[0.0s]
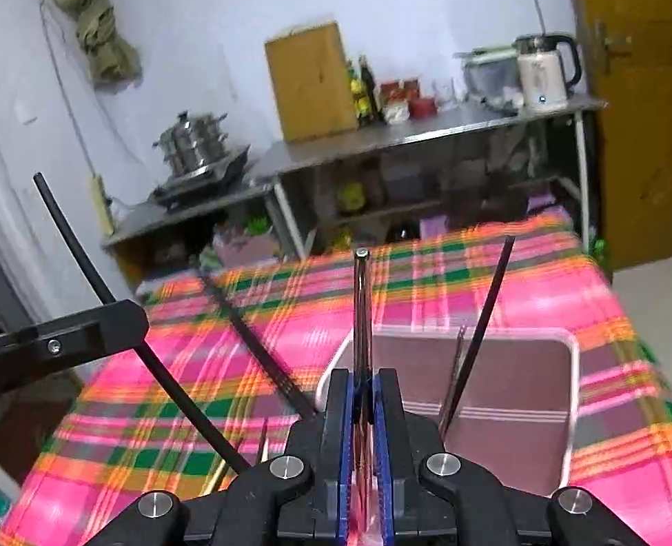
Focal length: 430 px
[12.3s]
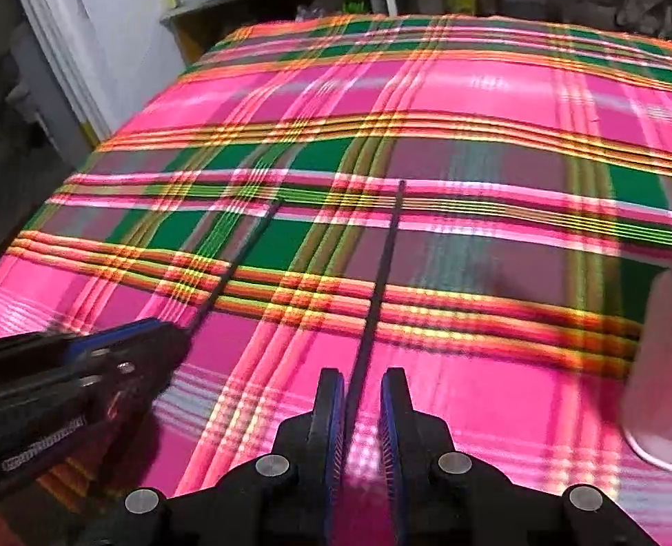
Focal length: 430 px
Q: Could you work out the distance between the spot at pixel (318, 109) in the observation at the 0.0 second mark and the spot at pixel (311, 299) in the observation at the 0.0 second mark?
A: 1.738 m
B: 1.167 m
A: B: 1.167 m
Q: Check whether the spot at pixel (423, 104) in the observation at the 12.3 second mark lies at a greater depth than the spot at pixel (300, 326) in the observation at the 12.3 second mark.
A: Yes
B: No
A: A: Yes
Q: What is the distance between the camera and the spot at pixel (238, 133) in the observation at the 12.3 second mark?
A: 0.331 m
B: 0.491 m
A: A: 0.331 m
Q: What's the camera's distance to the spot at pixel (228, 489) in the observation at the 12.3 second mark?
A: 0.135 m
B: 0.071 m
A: B: 0.071 m
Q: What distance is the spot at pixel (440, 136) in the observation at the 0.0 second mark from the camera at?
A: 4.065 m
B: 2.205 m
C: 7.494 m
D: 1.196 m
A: D: 1.196 m
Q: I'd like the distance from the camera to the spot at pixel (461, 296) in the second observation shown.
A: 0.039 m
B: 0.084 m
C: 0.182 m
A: C: 0.182 m
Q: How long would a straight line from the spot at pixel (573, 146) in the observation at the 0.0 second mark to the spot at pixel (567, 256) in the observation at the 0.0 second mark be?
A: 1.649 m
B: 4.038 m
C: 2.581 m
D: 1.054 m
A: D: 1.054 m
